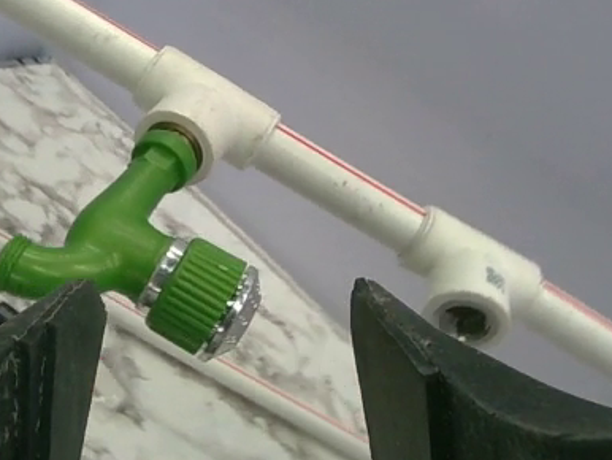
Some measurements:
the faucet at (103, 243)-the surface at (325, 248) closer to camera: the faucet at (103, 243)
measured distance the surface at (544, 191) to the faucet at (103, 243): 58 centimetres
Euclidean the surface at (240, 394)–the surface at (214, 454): 8 centimetres
the surface at (222, 254) distance to camera: 22 centimetres
distance the surface at (222, 254) to the surface at (325, 248): 63 centimetres
depth excess of the surface at (544, 191) over the surface at (533, 327): 37 centimetres
depth to the surface at (349, 384): 78 centimetres
lens-to-surface at (240, 394) distance: 68 centimetres
